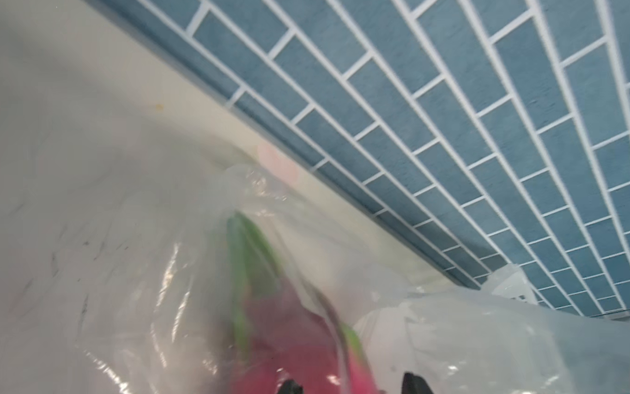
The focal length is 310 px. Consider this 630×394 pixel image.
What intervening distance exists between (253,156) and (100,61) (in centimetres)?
12.7

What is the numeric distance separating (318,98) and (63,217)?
0.218 metres

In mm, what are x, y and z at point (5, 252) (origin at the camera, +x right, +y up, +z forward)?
(-151, -26, 174)

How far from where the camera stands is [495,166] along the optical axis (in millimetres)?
357

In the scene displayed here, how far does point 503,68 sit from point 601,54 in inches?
3.27

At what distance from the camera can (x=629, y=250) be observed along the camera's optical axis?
1.449ft

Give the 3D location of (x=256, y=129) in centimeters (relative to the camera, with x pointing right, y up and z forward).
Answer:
(-5.9, 6.5, 33.4)

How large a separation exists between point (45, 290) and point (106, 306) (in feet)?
0.091

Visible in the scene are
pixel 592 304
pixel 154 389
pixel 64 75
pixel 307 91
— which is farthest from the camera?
pixel 592 304

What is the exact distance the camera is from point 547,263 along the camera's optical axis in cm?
49.8

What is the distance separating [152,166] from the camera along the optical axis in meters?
0.242

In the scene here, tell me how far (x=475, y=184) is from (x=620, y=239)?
0.282 metres

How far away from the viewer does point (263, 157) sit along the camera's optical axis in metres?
0.321

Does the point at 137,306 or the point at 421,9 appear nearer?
the point at 137,306

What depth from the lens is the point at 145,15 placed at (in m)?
0.286

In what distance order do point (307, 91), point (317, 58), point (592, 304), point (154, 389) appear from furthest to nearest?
point (592, 304) > point (307, 91) > point (317, 58) > point (154, 389)

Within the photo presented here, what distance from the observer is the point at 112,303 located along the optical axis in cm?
19.3

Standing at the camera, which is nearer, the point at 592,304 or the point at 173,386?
the point at 173,386

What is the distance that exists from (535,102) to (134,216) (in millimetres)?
362

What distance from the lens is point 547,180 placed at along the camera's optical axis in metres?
0.362

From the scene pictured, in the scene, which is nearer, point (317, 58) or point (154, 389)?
point (154, 389)

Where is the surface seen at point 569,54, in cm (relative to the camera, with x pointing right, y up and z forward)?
(22.7, 11.9, 25.2)

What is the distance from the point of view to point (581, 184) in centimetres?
35.7
